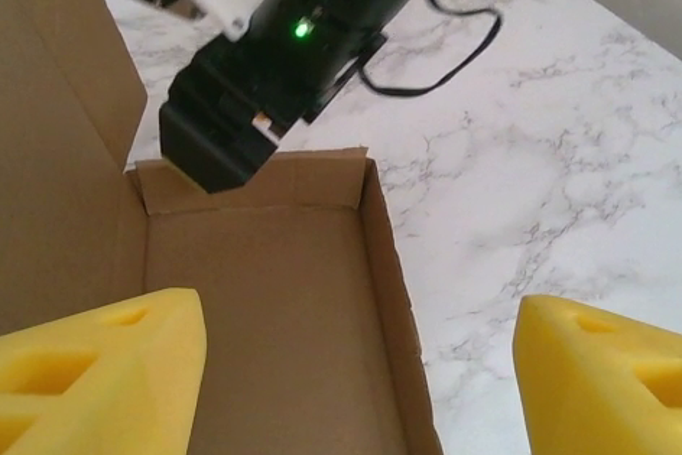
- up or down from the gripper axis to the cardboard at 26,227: down
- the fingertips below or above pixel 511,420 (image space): above
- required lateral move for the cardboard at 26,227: left
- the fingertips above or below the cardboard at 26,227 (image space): below
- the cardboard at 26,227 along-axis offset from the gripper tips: 11.8 cm
